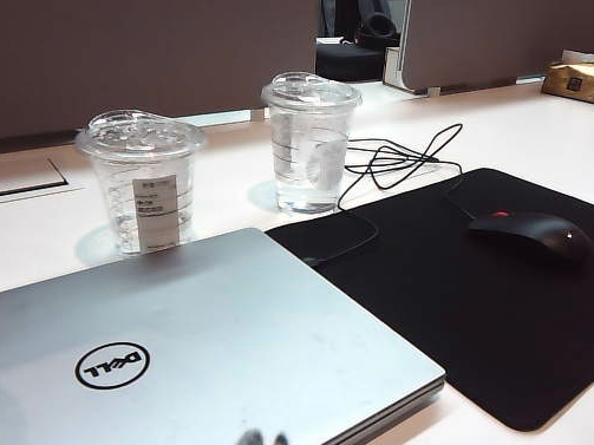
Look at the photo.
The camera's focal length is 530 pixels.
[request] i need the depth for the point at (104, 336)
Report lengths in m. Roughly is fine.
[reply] About 0.34 m.
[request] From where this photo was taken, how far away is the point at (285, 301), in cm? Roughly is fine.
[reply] About 38 cm.
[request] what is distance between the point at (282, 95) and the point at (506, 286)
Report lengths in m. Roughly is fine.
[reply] About 0.26 m.
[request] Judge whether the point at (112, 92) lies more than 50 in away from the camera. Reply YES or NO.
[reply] NO.
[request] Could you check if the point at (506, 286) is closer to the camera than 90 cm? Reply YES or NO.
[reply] YES.
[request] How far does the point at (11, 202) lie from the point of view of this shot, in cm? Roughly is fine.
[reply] About 55 cm.
